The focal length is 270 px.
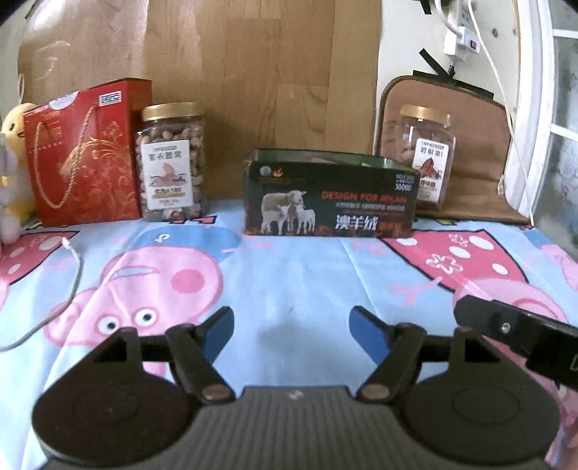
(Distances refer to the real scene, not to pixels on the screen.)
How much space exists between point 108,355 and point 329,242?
24.1cm

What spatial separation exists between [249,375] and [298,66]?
0.429 meters

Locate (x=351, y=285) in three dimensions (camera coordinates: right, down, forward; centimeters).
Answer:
(4.6, 3.1, 21.8)

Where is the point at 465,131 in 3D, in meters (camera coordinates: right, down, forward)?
(0.341, -0.235, 0.426)

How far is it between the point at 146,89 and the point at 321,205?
11.79 inches

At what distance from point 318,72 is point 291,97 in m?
0.063

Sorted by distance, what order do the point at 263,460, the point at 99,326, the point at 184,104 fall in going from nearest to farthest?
the point at 263,460, the point at 99,326, the point at 184,104

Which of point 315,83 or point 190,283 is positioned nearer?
point 190,283

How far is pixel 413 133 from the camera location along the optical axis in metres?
0.345

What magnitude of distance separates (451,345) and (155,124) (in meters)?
0.348

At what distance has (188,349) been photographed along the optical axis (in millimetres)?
78

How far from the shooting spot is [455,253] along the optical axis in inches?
10.76

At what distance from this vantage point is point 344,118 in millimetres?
419

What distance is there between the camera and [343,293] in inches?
8.26

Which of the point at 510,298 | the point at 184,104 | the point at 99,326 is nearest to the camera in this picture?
the point at 99,326

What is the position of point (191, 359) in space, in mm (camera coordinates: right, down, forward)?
(-31, 33, 72)

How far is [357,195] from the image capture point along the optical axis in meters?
0.276

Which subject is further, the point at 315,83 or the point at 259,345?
the point at 315,83

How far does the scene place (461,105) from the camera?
0.397 m

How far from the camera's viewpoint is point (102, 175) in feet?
0.918

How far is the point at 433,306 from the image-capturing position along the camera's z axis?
0.644 ft

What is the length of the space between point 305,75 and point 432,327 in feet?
1.317

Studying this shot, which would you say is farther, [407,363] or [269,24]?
[269,24]
